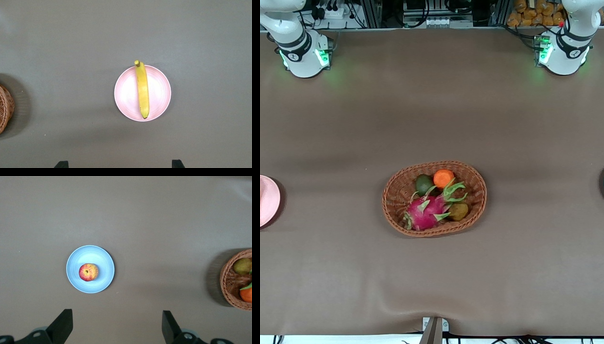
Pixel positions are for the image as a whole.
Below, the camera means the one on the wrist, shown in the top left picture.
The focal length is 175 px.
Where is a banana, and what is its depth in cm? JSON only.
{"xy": [142, 90], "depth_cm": 57.3}
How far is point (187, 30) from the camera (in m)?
0.60
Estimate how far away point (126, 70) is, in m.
0.60
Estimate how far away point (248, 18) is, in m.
0.58
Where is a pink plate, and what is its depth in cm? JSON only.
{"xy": [160, 92], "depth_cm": 61.2}
